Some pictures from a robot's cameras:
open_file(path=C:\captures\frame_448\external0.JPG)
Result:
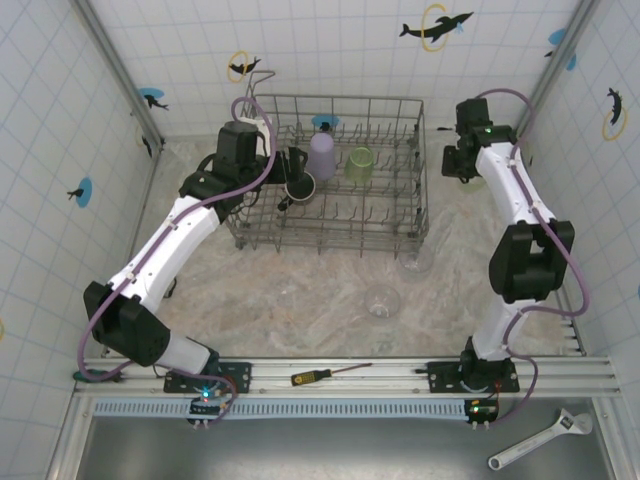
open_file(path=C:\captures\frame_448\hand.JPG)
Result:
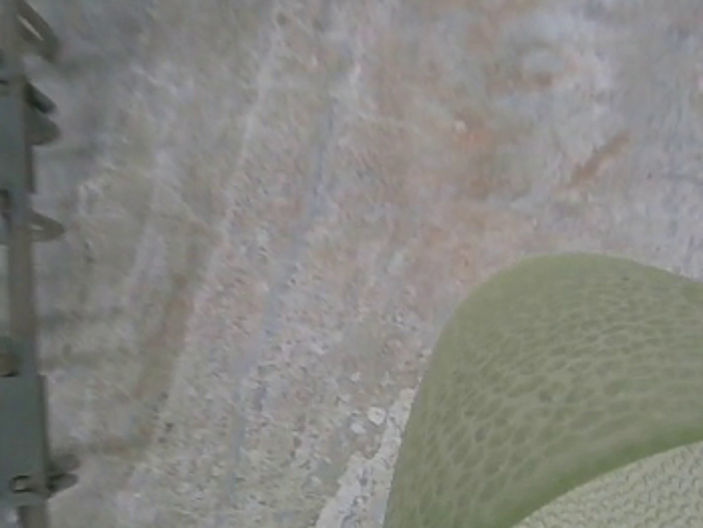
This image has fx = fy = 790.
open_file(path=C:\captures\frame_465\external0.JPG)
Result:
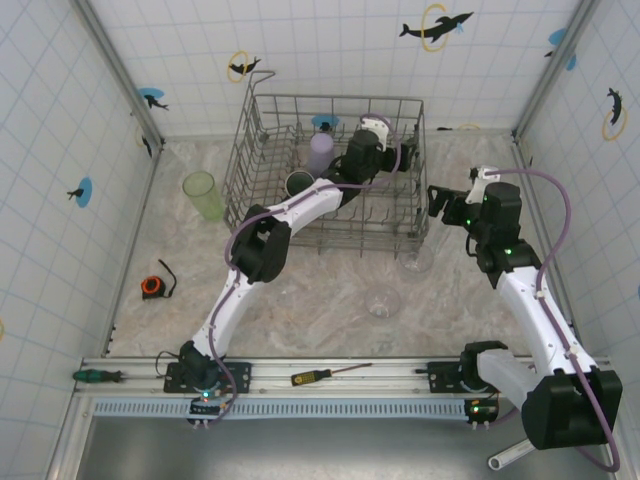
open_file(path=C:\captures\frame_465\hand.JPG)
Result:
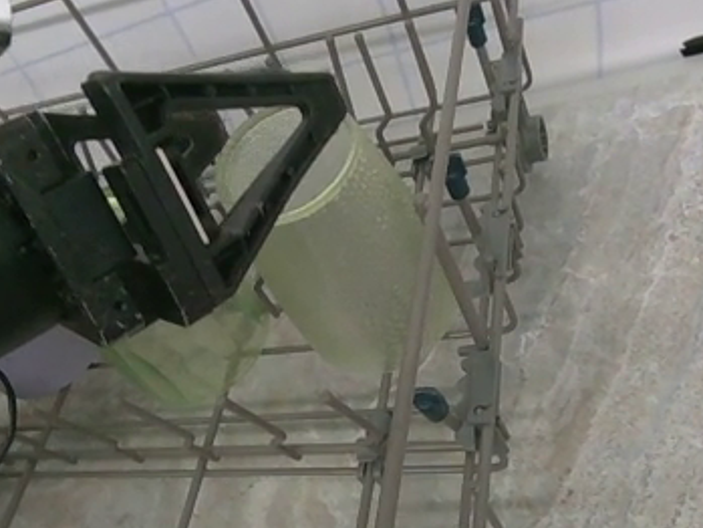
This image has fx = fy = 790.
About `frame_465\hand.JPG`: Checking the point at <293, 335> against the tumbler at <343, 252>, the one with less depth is the tumbler at <343, 252>.
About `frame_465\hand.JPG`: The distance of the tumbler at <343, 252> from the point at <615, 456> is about 6.0 inches.
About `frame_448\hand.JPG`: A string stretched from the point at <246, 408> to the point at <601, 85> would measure 6.8 inches.
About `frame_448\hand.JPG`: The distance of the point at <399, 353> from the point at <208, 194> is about 3.4 inches.
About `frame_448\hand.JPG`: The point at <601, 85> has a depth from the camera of 11.4 inches.
